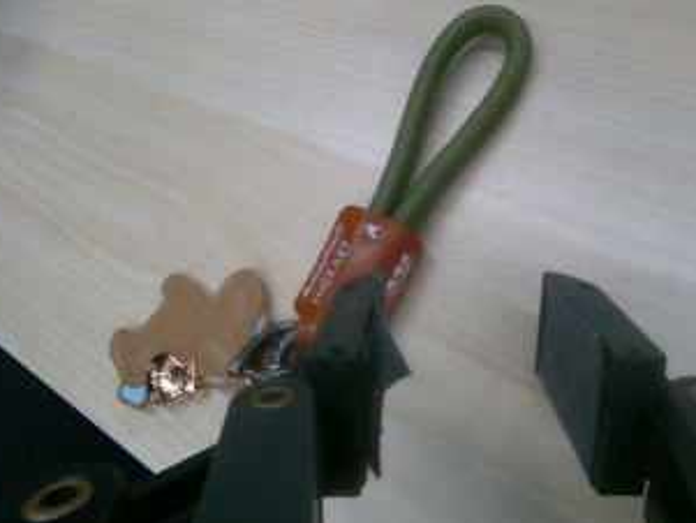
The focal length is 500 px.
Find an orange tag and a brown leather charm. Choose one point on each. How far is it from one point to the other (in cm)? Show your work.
Orange tag: at (373, 246), depth: about 12.6 cm
Brown leather charm: at (181, 350), depth: about 15.2 cm
Difference across the image: about 6.8 cm
Depth difference = 15.2 - 12.6 = 2.6 cm
Distance = sqrt(difference across the image^2 + depth difference^2) = sqrt(6.8^2 + 2.6^2) = 7.3 cm
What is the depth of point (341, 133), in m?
0.16
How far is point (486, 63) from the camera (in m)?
0.15
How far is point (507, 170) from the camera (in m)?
0.14
